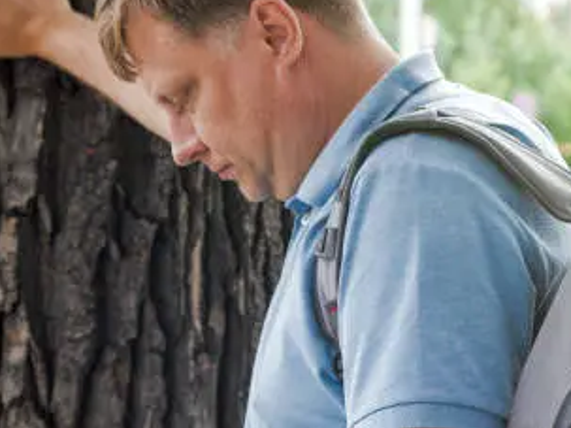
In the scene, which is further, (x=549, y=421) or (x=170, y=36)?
(x=170, y=36)

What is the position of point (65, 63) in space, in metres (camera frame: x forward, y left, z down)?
(1.87, 0.28, -0.19)

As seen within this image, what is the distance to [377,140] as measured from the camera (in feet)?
3.66

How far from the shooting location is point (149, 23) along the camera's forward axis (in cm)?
126

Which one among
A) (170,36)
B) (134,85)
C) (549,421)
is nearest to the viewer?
(549,421)

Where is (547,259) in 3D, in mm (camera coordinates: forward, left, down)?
(1126, -202, 35)

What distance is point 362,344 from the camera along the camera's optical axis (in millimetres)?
1076

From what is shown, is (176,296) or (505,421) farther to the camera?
(176,296)

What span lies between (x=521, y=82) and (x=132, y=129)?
21.0 meters

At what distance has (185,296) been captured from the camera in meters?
1.94

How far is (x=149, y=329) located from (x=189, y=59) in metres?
0.72

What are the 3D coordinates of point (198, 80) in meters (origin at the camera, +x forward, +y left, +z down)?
(1.27, 0.07, -0.12)

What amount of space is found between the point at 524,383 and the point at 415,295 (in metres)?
0.11

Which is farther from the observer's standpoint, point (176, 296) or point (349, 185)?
point (176, 296)

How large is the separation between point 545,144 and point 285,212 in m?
0.73

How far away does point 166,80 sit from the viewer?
1284 millimetres

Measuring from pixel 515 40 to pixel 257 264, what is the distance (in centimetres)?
2079

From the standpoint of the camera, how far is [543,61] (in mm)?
22536

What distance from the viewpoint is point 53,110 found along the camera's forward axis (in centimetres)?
190

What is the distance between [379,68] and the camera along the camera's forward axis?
1.29 meters

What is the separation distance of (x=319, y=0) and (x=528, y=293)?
0.33m

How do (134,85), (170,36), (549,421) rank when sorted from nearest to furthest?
1. (549,421)
2. (170,36)
3. (134,85)

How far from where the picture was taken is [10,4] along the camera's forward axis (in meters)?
1.85
